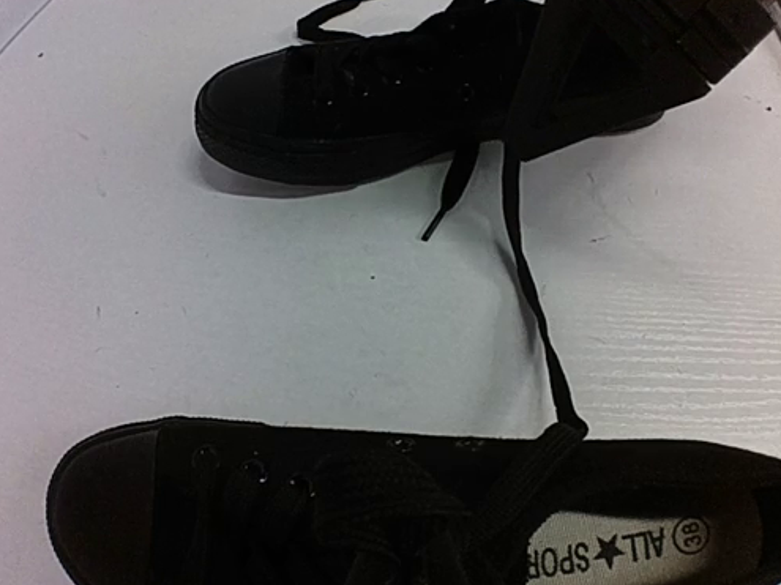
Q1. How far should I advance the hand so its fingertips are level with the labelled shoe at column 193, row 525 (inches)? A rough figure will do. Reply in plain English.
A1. Counting only the direction the gripper points, the labelled shoe at column 193, row 525 is ahead of the jaw tips by 1 inch.

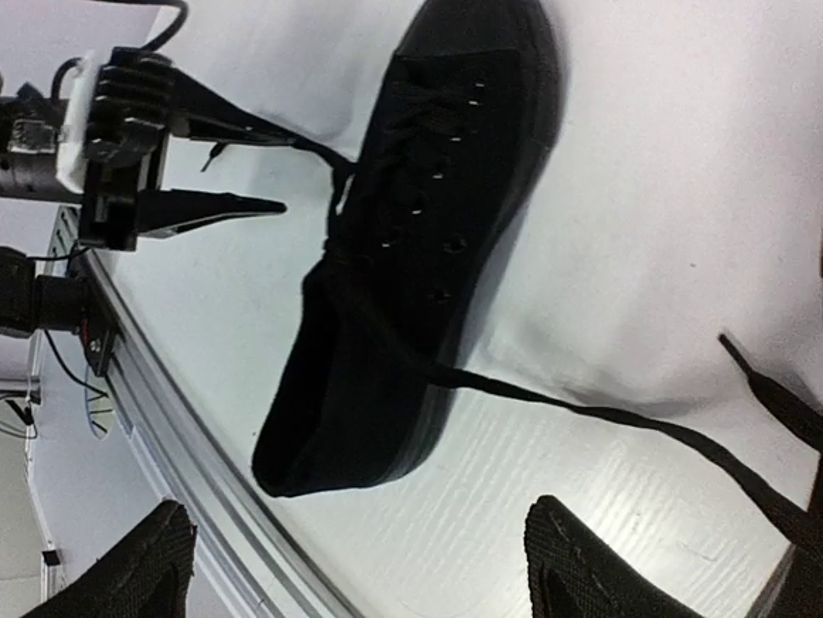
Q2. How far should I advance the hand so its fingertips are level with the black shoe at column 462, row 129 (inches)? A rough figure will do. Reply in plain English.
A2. Counting only the direction the gripper points, the black shoe at column 462, row 129 is ahead of the jaw tips by 5 inches.

